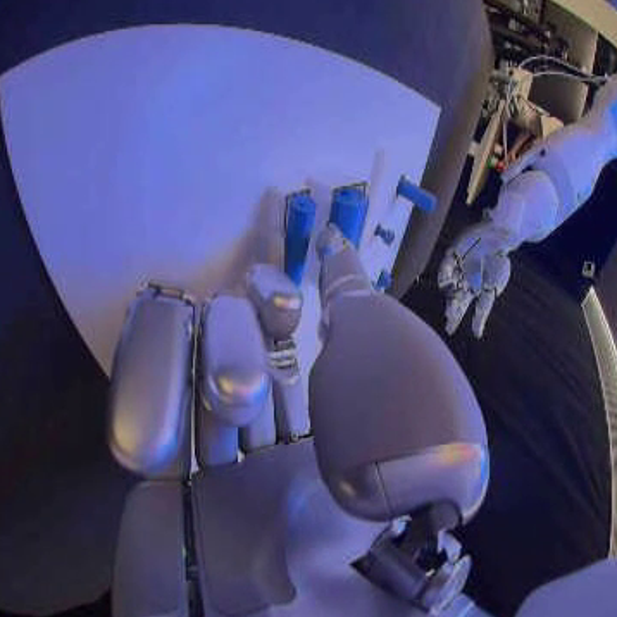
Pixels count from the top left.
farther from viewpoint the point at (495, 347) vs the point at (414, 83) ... The point at (495, 347)
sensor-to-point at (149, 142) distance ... 6.9 cm
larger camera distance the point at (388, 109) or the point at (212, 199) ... The point at (388, 109)
